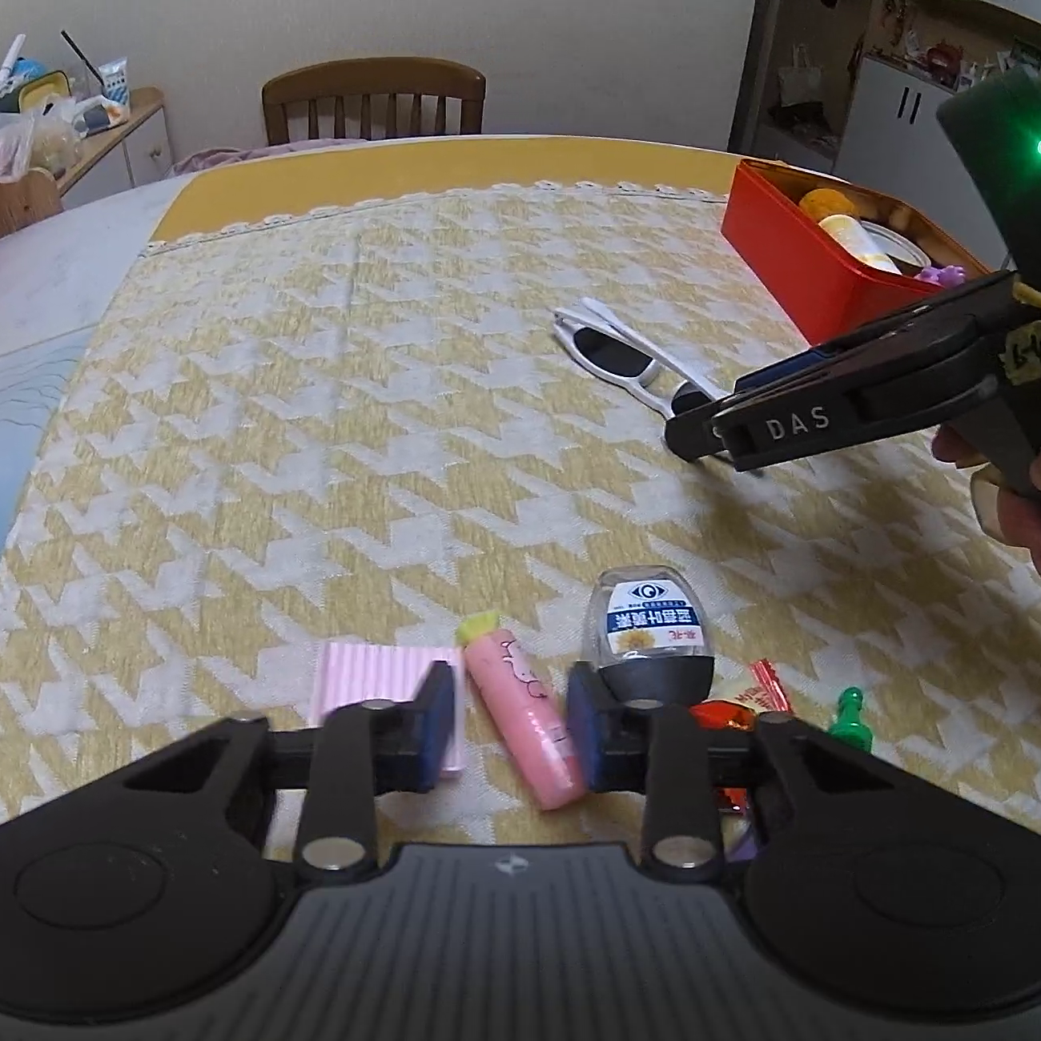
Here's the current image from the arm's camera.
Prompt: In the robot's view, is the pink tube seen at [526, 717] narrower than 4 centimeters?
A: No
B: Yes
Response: B

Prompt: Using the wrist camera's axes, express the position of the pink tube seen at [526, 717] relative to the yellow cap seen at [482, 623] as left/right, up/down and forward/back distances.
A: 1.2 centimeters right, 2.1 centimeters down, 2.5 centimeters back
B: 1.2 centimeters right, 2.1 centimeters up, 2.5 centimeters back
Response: A

